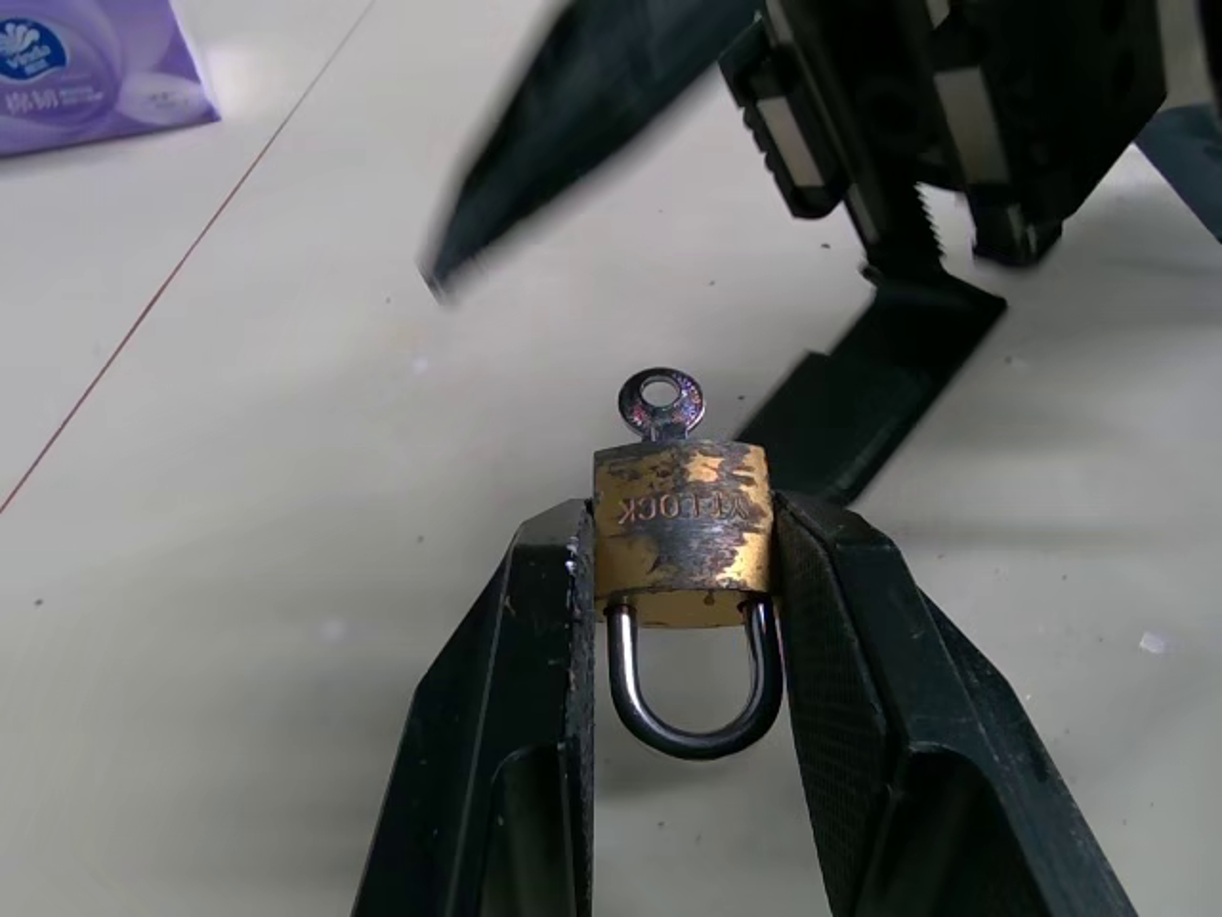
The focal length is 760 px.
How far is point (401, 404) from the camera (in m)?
0.222
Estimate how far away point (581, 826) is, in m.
0.063
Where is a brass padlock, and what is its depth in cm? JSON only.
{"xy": [680, 505], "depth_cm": 9.2}
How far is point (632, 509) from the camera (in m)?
0.093
